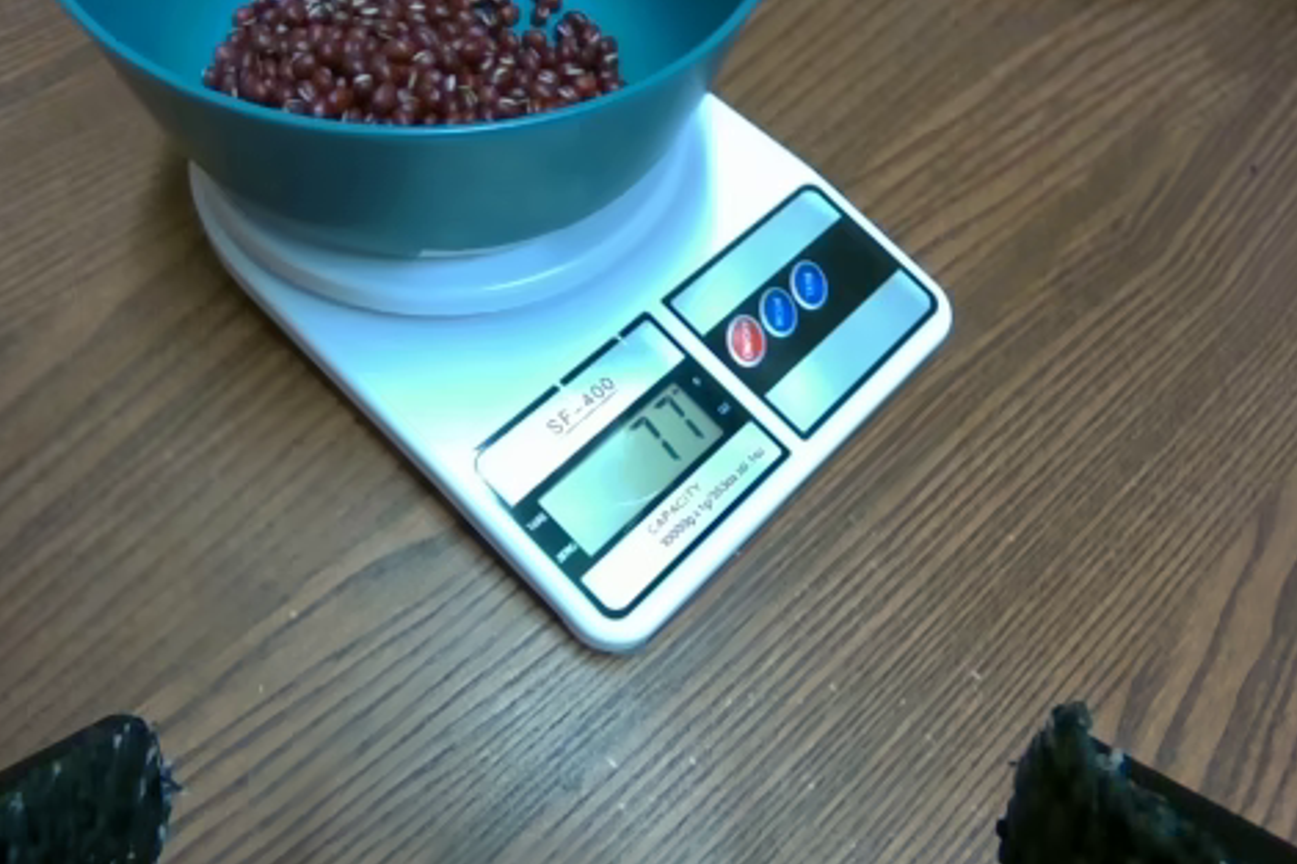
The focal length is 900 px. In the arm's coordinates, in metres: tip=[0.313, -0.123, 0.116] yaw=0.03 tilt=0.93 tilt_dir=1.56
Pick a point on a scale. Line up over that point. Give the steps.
Scale: at (622, 371)
Going straight down, the gripper lands at: (562, 846)
Offset right in the image ~ 0.011 m
Offset up in the image ~ 0.116 m
Image right, in the arm's axes = (cos(yaw), sin(yaw)) = (cos(0.03), sin(0.03)) = (1.000, 0.030)
Image up, in the arm's axes = (-sin(yaw), cos(yaw)) = (-0.030, 1.000)
Move = offset right * image right + offset up * image up = 0.011 * (1.000, 0.030) + 0.116 * (-0.030, 1.000) = (0.008, 0.116) m
Target = tip + move = (0.313, -0.123) + (0.008, 0.116) = (0.321, -0.007) m
Distance to move = sqrt(0.008**2 + 0.116**2) = 0.116 m
Lined up to begin with (within 0.02 m)? 0.116 >= 0.02, so no
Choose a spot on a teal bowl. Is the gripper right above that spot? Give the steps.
Teal bowl: at (390, 189)
Going straight down, the gripper lands at: (562, 846)
Offset right in the image ~ -0.042 m
Offset up in the image ~ 0.117 m
Image right, in the arm's axes = (cos(yaw), sin(yaw)) = (cos(0.03), sin(0.03)) = (1.000, 0.030)
Image up, in the arm's axes = (-sin(yaw), cos(yaw)) = (-0.030, 1.000)
Move = offset right * image right + offset up * image up = -0.042 * (1.000, 0.030) + 0.117 * (-0.030, 1.000) = (-0.046, 0.116) m
Target = tip + move = (0.313, -0.123) + (-0.046, 0.116) = (0.267, -0.007) m
Distance to move = sqrt((-0.046)**2 + 0.116**2) = 0.125 m
Lined up (within 0.02 m)? 0.125 >= 0.02, so no
